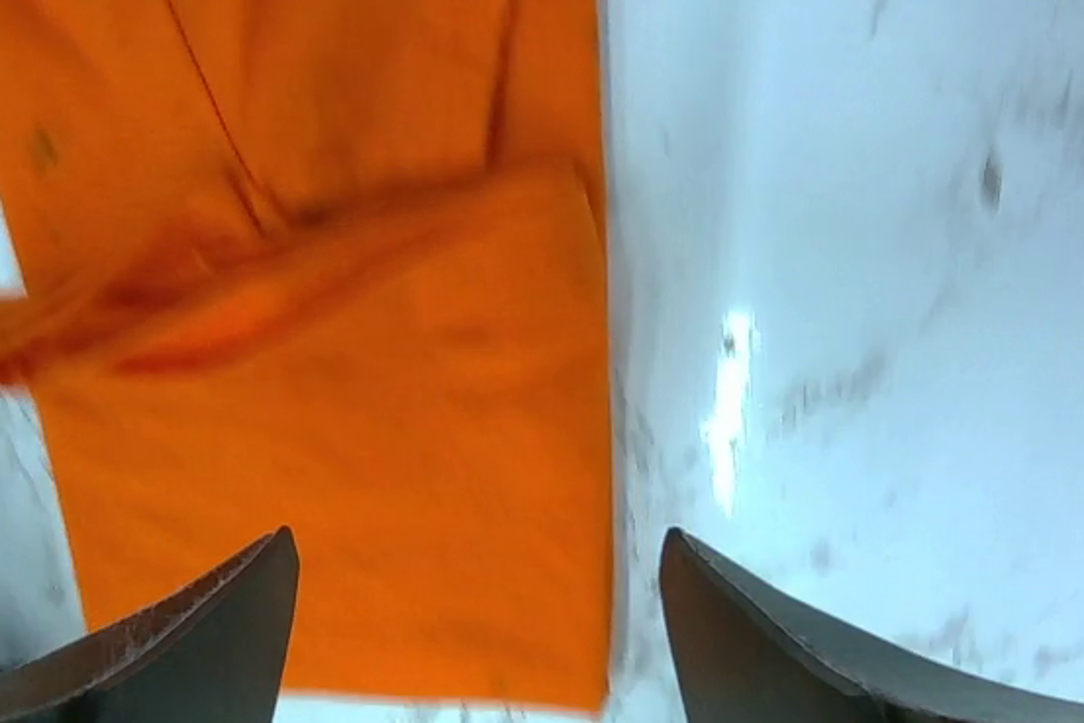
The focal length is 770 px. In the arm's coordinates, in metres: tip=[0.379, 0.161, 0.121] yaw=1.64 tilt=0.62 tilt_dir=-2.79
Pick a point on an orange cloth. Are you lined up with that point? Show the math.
Orange cloth: at (304, 198)
Going straight down, the gripper lands at: (538, 433)
Offset right in the image ≈ -0.068 m
Offset up in the image ≈ 0.070 m
Image right, in the arm's axes = (cos(yaw), sin(yaw)) = (cos(1.64), sin(1.64)) = (-0.069, 0.998)
Image up, in the arm's axes = (-sin(yaw), cos(yaw)) = (-0.998, -0.069)
Move = offset right × image right + offset up × image up = -0.068 × (-0.069, 0.998) + 0.070 × (-0.998, -0.069) = (-0.065, -0.073) m
Goal = tip + move = (0.379, 0.161) + (-0.065, -0.073) = (0.314, 0.088) m
Distance to move = √((-0.065)² + (-0.073)²) = 0.098 m
Lined up (within 0.02 m)? 0.098 ≥ 0.02, so no
